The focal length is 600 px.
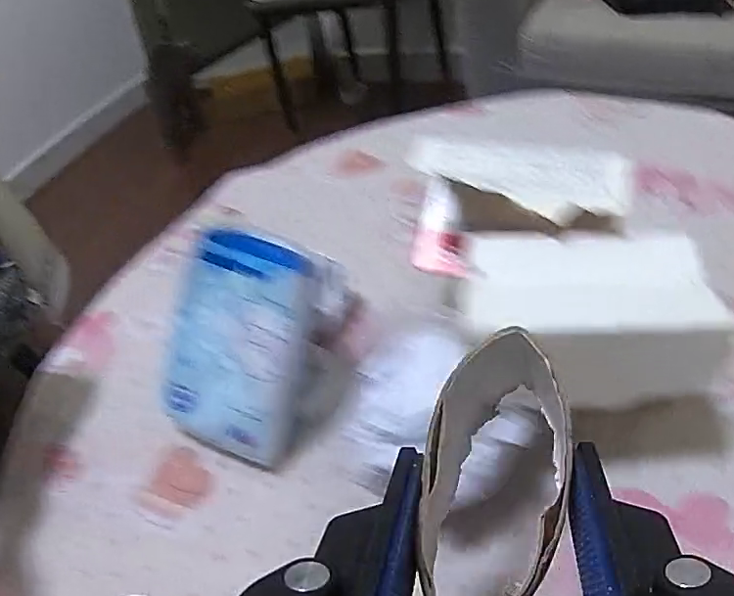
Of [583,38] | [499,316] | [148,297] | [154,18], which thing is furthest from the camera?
[154,18]

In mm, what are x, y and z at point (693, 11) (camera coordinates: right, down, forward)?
(603, -569, 942)

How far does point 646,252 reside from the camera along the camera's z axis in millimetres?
173

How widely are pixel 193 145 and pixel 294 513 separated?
176.5cm

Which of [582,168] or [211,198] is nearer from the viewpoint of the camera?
[582,168]

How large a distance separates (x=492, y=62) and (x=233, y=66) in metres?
1.640

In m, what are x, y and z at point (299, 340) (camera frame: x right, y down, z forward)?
(-0.022, 0.014, 0.197)

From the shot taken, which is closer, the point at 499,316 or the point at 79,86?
the point at 499,316

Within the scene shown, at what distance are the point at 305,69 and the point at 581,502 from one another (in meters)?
1.851

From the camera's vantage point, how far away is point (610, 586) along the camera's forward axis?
0.237 feet

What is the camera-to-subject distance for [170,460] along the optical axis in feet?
0.716

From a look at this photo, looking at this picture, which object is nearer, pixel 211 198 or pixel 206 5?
pixel 211 198

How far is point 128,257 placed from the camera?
1.375m

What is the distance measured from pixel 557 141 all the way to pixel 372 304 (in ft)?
0.528

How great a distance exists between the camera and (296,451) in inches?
8.26

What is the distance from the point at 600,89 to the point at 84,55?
1896 mm

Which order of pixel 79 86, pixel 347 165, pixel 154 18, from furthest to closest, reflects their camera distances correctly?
pixel 154 18, pixel 79 86, pixel 347 165

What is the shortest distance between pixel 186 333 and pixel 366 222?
12.1 cm

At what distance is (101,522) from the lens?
0.663 ft

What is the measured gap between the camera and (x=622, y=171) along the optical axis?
18.7 centimetres

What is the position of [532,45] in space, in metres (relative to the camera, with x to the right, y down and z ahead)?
(0.273, -0.444, 0.956)

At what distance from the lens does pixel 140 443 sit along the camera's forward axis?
22.7 centimetres

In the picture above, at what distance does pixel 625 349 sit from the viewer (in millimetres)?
147
